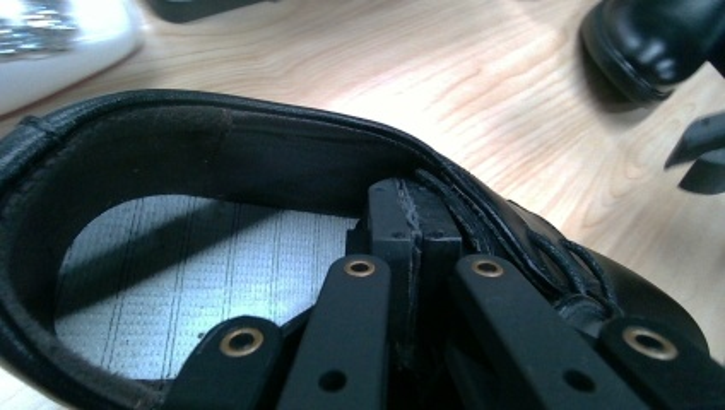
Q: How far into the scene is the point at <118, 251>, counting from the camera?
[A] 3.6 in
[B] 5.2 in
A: [B] 5.2 in
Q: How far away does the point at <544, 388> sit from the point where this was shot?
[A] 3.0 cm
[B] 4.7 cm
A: [B] 4.7 cm
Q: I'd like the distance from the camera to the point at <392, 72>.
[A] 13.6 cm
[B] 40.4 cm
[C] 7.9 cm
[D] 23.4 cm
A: [D] 23.4 cm
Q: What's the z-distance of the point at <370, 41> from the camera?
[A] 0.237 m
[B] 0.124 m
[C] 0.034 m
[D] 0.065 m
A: [A] 0.237 m
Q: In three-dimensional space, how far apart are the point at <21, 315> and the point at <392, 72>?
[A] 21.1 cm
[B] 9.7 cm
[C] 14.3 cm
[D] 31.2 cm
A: [A] 21.1 cm
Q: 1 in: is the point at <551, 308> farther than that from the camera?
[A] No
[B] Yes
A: [B] Yes
